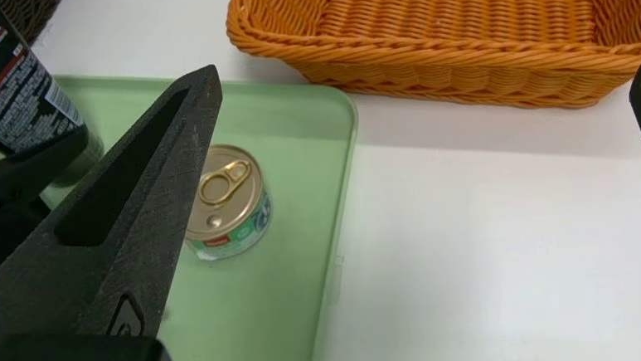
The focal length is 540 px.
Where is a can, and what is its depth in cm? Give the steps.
Position in the image: (230, 204)
Endpoints: (219, 259), (246, 152)
Apparent size = √((246 - 219)² + (259 - 152)²) = 110 px
Real size ≈ 6.8 cm
Depth = focal length · real size / apparent size = 540 · 6.8 / 110 = 33.4 cm
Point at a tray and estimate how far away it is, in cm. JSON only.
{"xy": [238, 331], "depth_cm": 31.3}
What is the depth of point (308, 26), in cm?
44.1
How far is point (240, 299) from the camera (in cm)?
32.5
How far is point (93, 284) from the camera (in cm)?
6.6
